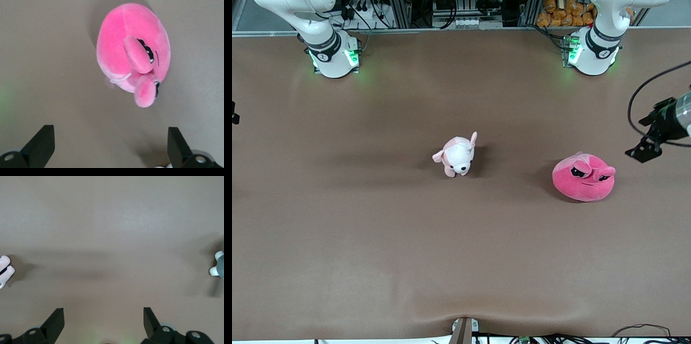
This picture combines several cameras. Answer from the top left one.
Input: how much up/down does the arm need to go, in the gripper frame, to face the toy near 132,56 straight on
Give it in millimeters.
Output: It's 65 millimeters up.
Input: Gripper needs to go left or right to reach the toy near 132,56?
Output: Right, that's it.
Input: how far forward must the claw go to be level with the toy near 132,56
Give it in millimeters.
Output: 118 millimeters or so.
